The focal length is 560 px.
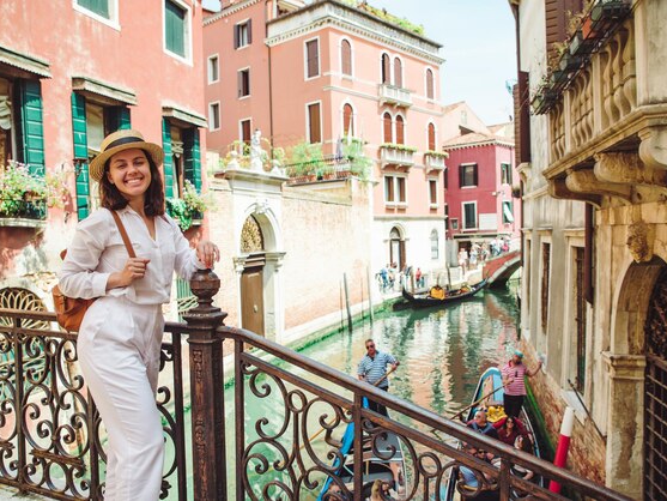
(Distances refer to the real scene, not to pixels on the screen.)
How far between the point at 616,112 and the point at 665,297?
1.45m

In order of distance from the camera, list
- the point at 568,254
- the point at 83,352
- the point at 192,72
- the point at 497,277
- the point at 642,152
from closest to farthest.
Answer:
the point at 83,352, the point at 642,152, the point at 568,254, the point at 192,72, the point at 497,277

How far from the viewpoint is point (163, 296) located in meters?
1.82

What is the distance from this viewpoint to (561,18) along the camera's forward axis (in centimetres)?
606

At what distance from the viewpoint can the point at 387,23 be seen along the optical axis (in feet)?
72.4

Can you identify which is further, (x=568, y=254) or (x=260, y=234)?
(x=260, y=234)

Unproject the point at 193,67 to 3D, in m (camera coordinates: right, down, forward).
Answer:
(-2.59, -3.37, 10.29)

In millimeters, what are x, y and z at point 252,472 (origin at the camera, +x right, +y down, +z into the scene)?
(-1037, 2831, 7103)

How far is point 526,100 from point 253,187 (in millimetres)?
5990

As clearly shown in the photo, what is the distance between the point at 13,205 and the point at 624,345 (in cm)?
637

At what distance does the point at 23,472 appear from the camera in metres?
2.42

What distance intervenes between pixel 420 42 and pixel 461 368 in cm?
1614

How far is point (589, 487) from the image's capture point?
4.64 feet

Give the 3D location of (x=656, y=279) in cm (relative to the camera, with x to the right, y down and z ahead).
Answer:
(232, 21, 399)

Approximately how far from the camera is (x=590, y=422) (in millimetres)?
4994

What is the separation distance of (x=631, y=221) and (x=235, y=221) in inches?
346

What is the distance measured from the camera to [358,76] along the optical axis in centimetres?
2120

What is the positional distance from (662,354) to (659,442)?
662 millimetres

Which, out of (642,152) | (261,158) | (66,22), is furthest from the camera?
(261,158)

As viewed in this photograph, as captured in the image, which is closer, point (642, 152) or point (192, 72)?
point (642, 152)

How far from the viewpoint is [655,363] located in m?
4.02

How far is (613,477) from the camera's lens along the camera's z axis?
4.23 metres

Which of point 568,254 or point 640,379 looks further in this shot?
point 568,254
